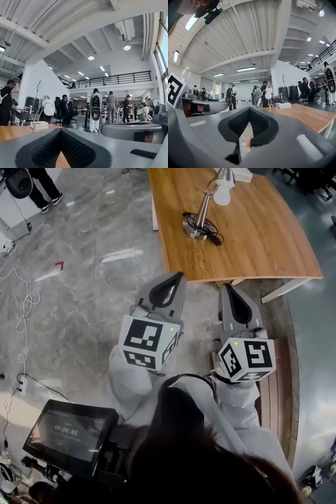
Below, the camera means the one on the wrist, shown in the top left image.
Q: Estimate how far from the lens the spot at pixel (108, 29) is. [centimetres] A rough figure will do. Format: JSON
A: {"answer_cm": 525}
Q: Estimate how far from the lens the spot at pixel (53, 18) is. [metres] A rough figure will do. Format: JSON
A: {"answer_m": 1.47}
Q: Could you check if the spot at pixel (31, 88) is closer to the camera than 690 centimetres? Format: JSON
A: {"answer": true}
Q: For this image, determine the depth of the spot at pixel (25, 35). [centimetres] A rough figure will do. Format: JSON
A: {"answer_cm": 149}
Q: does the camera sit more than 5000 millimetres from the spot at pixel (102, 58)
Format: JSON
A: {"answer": true}
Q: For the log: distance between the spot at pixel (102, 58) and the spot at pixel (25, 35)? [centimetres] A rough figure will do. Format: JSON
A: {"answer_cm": 767}
